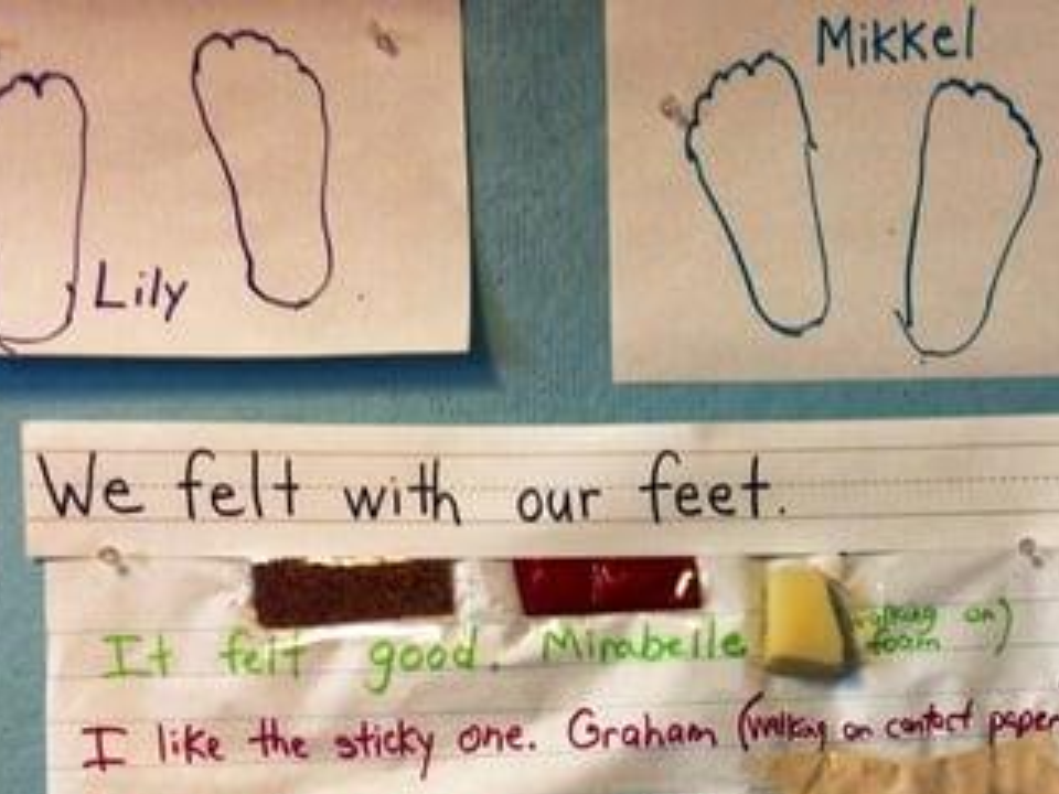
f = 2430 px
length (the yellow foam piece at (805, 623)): 0.2 ft
